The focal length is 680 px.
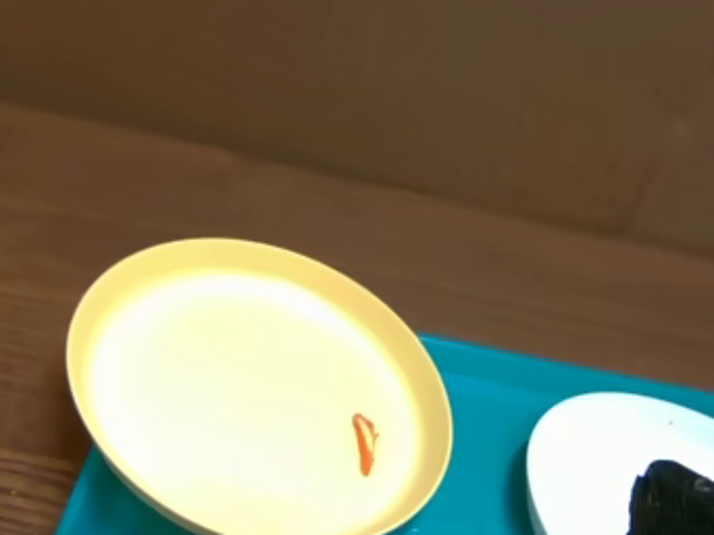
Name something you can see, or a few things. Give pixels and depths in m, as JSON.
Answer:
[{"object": "brown cardboard wall", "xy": [325, 19], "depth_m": 0.546}]

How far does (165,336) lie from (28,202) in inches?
7.14

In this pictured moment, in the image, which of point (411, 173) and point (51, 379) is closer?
point (51, 379)

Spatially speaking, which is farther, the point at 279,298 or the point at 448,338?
the point at 448,338

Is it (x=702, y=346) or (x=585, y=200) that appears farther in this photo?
(x=585, y=200)

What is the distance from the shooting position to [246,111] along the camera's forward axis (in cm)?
58.8

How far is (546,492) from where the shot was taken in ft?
1.071

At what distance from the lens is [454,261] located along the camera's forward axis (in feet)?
1.727

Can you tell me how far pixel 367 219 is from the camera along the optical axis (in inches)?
21.53

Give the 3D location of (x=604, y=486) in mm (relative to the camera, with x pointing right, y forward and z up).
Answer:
(125, 355, -111)

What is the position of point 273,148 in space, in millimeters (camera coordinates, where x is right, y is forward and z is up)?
(-76, 609, 108)

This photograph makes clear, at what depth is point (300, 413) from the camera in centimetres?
33.2

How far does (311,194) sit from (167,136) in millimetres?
143

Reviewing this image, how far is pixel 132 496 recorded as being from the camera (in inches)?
10.73

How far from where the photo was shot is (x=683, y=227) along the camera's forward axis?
66.4cm

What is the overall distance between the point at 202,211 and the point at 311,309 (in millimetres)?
154

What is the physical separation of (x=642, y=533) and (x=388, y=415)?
0.250m

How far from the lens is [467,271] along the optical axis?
0.515 m
